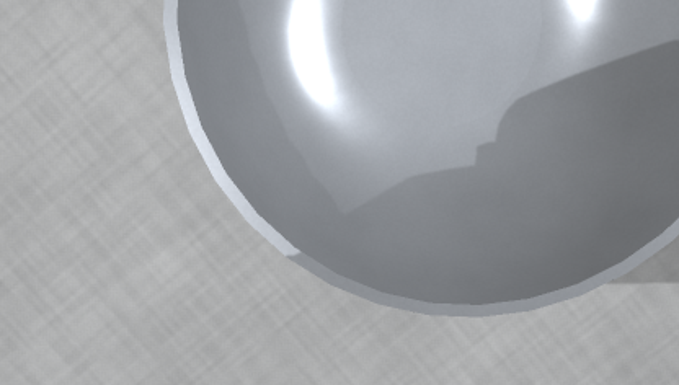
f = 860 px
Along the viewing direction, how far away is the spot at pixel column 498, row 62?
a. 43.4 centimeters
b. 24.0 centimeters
b
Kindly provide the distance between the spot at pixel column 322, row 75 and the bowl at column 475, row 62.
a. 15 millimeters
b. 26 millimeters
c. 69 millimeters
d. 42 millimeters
d
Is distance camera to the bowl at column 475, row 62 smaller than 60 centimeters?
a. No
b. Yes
b
